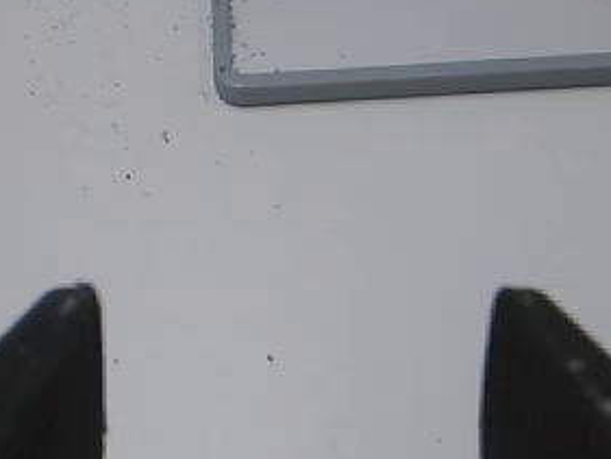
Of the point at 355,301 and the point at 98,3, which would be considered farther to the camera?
the point at 98,3

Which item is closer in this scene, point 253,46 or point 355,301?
point 355,301

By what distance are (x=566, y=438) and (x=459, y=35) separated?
34.9 cm

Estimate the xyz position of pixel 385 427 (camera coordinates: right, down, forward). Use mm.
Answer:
(25, 61, 349)

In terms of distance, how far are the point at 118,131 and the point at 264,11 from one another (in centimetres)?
8.1

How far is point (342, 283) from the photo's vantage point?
1.230ft

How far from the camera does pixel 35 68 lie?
43.0cm

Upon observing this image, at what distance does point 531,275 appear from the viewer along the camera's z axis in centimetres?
37.4

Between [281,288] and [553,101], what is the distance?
13.1 cm

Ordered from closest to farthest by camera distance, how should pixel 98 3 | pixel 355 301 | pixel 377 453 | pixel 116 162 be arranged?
pixel 377 453, pixel 355 301, pixel 116 162, pixel 98 3

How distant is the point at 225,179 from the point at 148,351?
7.2cm

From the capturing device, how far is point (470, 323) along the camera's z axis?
36.6 centimetres

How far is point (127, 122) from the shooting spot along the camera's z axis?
41.4 cm

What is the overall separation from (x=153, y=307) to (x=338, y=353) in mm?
65

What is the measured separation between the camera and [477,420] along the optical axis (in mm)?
348

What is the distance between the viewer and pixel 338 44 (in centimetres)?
42.8

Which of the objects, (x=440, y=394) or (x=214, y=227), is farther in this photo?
(x=214, y=227)

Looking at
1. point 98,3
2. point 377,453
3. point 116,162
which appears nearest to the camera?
point 377,453

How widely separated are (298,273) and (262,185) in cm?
3.9

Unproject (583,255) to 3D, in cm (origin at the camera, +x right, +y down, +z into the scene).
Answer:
(9.6, 0.8, 37.8)

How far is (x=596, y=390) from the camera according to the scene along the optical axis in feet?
0.32

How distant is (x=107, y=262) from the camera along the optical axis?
38.2cm

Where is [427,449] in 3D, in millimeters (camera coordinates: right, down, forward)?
(37, 67, 344)
